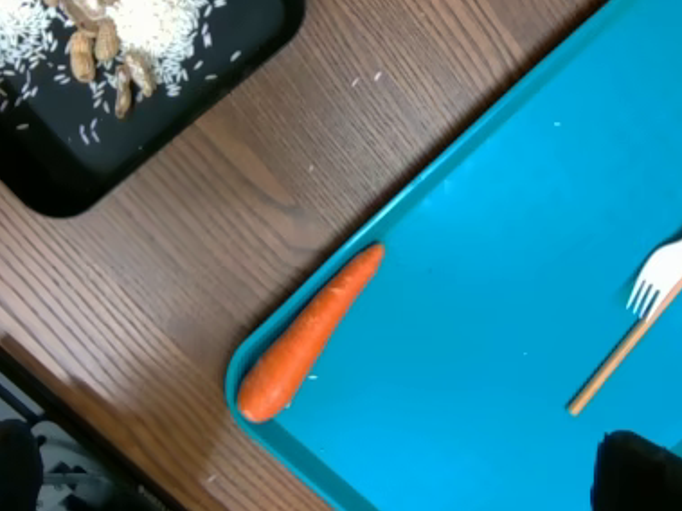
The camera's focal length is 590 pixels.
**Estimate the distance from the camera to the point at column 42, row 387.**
37.0 cm

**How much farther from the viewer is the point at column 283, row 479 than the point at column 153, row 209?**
6.2 cm

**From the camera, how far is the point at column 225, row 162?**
34.4 cm

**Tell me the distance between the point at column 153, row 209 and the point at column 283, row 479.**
20.8 cm

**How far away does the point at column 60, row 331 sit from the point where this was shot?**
36.3 cm

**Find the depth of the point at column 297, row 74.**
33.5 cm

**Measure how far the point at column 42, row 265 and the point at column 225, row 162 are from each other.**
12.9 cm

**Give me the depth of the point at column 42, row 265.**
34.9 cm

